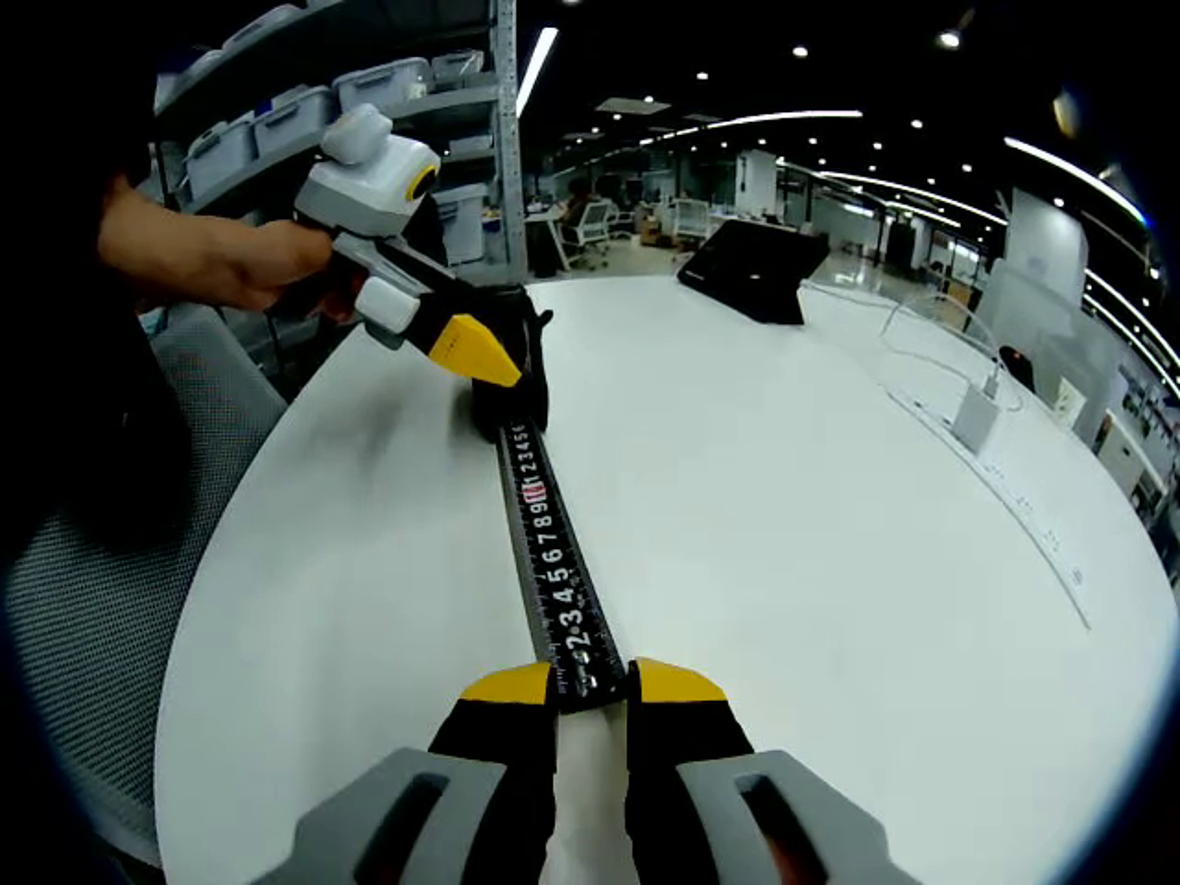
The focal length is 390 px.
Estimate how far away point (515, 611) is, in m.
0.150
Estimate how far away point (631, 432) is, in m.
0.244
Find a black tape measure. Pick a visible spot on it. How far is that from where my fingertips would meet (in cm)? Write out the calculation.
Where the fingertips would meet: pixel (606, 646), depth: about 12.5 cm
Black tape measure: pixel (566, 622), depth: about 12.5 cm
Forward = object depth - fingertip depth = 12.5 - 12.5 = 0.0 cm
Right of the fingertips: about -1.3 cm
Down from the fingertips: about -0.9 cm
Distance = sqrt(forward^2 + right^2 + down^2) = sqrt(0.0^2 + (-1.3)^2 + (-0.9)^2) = 1.6 cm
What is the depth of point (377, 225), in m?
0.156
